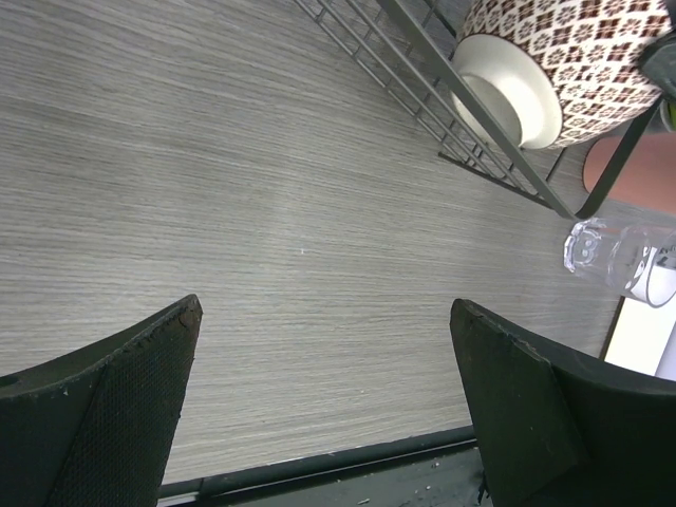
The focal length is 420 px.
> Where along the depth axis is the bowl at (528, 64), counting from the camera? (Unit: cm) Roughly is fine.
19 centimetres.
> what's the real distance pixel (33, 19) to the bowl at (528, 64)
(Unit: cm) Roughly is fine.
23 centimetres.
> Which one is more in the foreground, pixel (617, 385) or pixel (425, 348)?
Pixel (617, 385).
